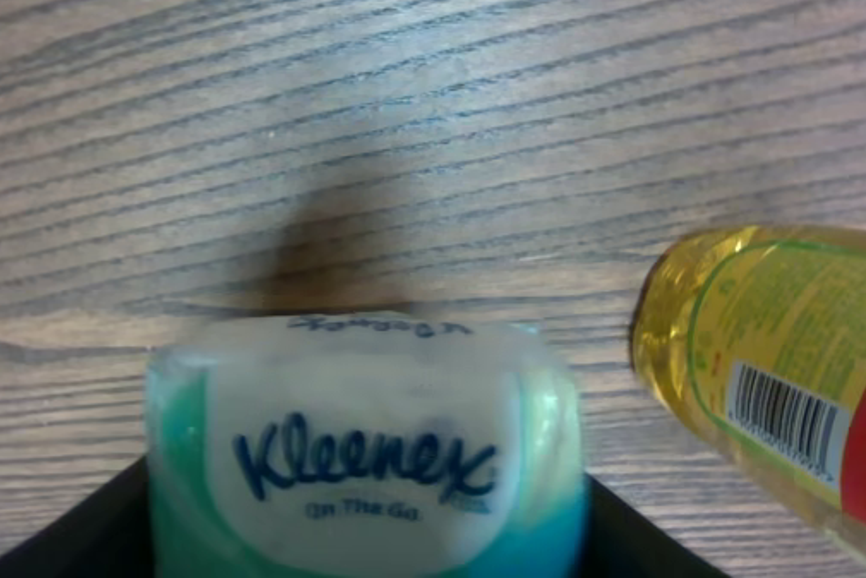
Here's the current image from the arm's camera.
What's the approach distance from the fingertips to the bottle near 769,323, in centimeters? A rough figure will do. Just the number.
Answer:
3
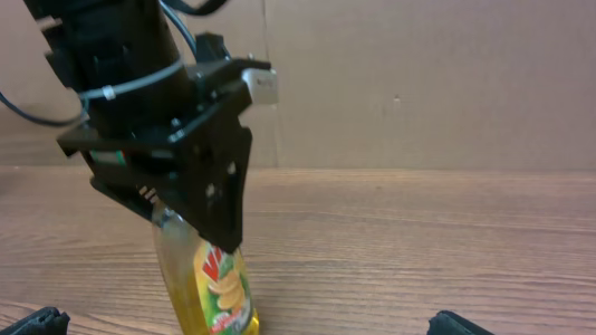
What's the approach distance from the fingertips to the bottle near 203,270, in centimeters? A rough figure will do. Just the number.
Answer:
11
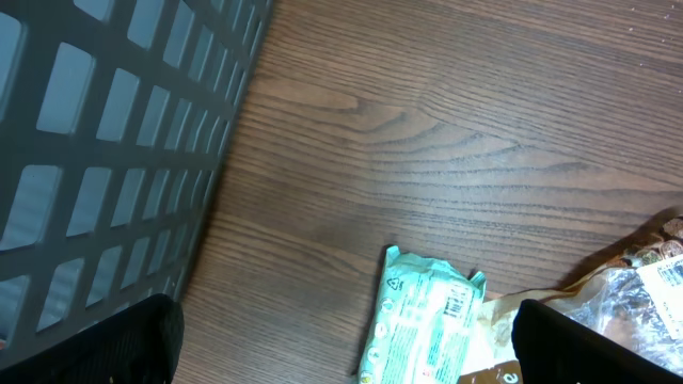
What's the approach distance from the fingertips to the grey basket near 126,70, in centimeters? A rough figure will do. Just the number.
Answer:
6
